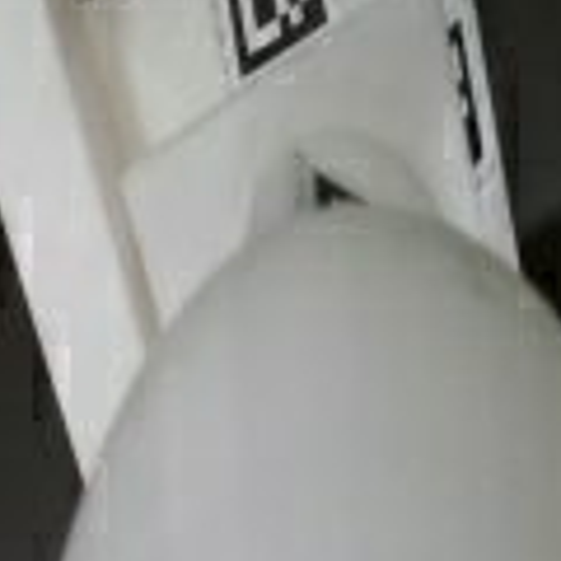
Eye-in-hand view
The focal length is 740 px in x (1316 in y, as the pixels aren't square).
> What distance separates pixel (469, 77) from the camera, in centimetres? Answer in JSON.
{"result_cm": 17.7}
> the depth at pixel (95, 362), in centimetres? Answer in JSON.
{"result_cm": 16.1}
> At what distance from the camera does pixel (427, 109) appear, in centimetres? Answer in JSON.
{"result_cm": 12.7}
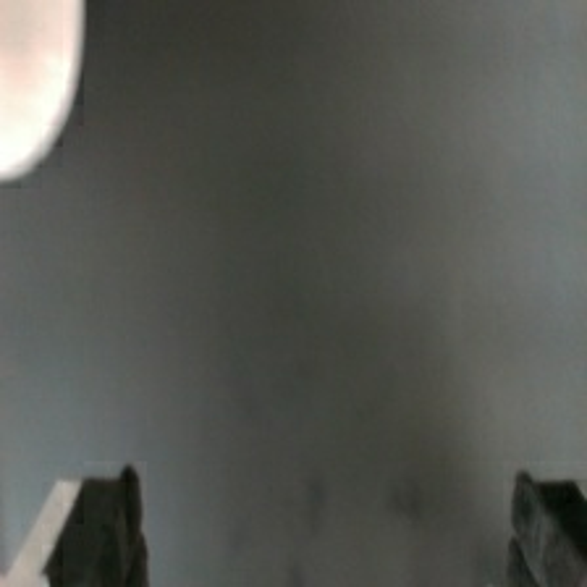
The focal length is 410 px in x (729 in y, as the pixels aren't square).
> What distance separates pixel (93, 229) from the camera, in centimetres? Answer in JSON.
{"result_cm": 18.3}
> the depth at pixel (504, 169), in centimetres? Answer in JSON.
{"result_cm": 17.7}
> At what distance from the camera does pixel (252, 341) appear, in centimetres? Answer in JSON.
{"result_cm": 18.8}
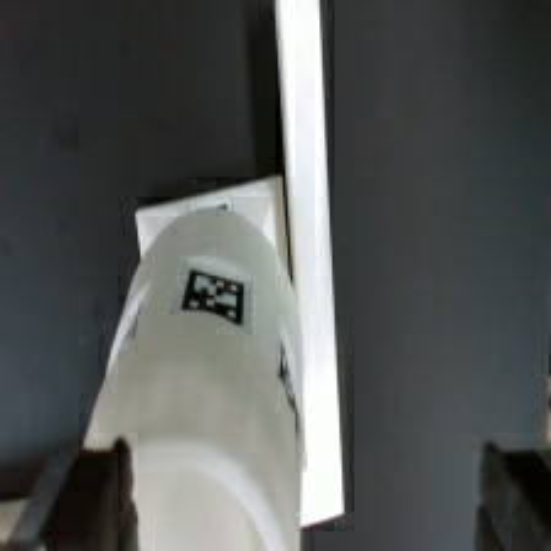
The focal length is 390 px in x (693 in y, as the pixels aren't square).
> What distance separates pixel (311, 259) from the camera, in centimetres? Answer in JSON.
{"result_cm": 20.8}
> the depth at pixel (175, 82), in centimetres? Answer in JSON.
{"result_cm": 22.2}
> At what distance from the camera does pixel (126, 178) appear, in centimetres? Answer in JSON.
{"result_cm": 22.7}
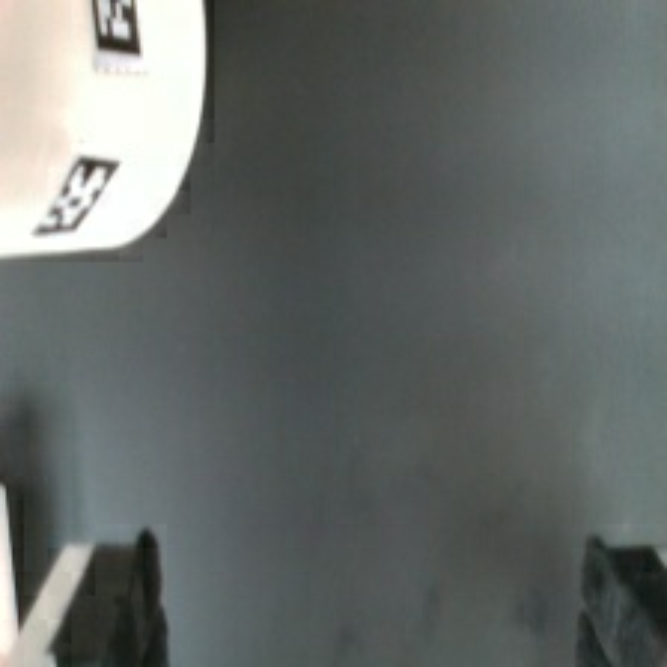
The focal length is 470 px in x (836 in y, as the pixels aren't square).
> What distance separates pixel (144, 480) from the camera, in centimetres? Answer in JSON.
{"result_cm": 20.0}
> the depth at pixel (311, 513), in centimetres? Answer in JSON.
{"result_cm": 20.1}
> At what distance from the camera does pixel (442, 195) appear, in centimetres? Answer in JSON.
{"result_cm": 18.2}
